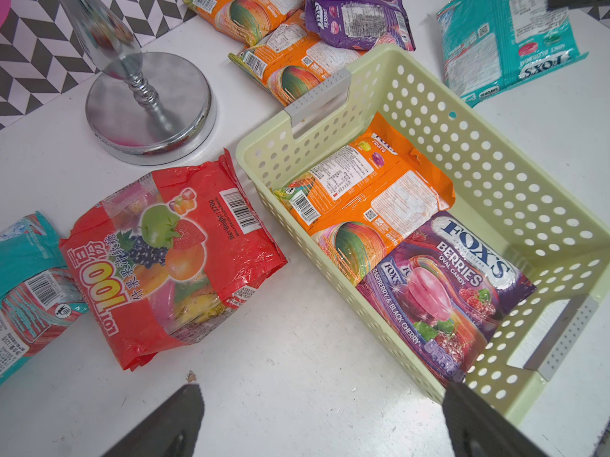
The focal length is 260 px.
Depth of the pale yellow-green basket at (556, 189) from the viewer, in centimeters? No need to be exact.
The pale yellow-green basket at (556, 189) sits about 23 centimeters away.
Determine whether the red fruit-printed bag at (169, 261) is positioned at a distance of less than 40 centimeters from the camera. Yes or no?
Yes.
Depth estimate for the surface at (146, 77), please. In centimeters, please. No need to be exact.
33 centimeters or so.
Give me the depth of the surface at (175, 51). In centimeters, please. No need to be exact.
Depth: 39 centimeters.
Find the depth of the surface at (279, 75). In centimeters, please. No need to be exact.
It's about 33 centimeters away.
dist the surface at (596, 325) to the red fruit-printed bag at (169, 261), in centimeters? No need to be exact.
I'd say 45 centimeters.
